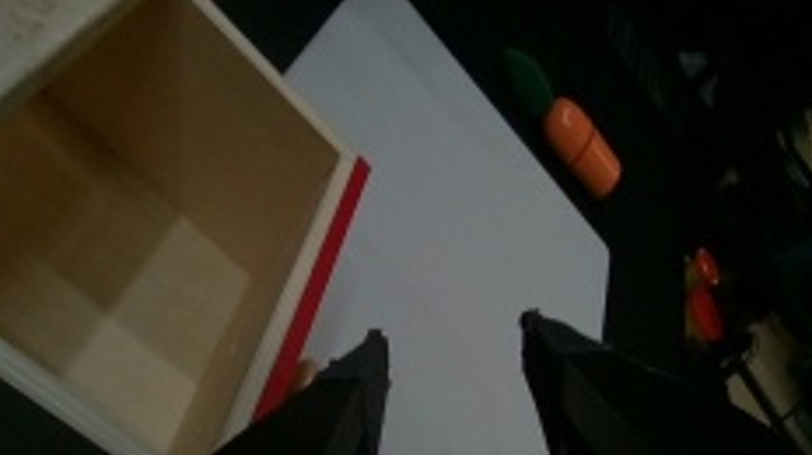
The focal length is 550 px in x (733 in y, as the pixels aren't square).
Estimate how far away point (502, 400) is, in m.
0.342
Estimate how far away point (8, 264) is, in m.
0.195
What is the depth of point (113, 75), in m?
0.211
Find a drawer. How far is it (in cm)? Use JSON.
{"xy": [173, 218], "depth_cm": 23.6}
